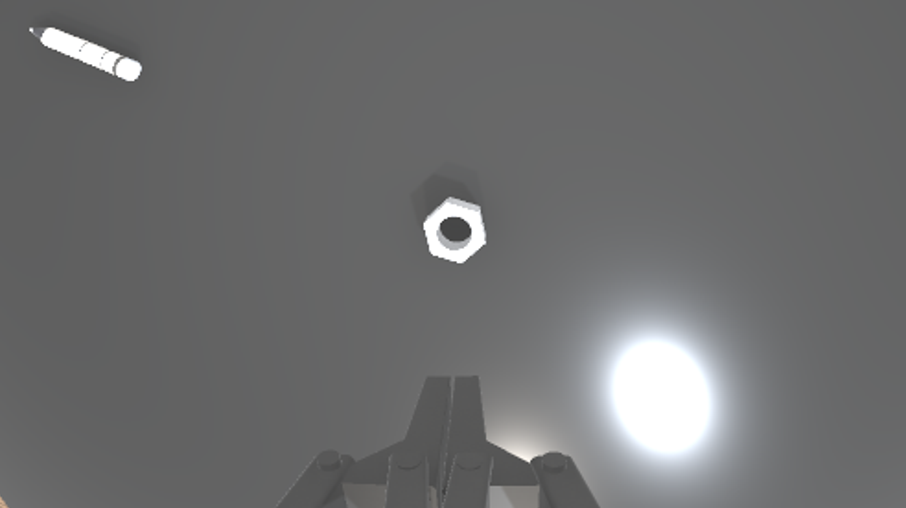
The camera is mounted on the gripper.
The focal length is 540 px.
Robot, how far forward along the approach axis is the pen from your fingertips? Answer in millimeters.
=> Depth-wise, along the approach, the pen lies in front of the fingers by 131 mm.
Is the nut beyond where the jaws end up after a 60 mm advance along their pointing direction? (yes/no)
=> yes
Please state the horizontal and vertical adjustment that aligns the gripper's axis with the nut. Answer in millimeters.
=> Lining up the fingers on the nut means moving them 11 mm to the left and 1 mm up.
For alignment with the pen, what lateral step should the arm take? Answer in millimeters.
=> The arm's lateral step to align the jaws with the pen is 202 mm to the left.
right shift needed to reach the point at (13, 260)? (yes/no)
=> no
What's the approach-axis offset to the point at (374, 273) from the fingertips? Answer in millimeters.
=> The forward distance from the fingertips along the tool axis to the point at (374, 273) is 142 mm.
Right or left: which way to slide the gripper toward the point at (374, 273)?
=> To center on the point at (374, 273), the arm must translate left.
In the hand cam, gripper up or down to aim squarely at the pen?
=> To point right at the pen, the image-frame shift for the gripper is up.
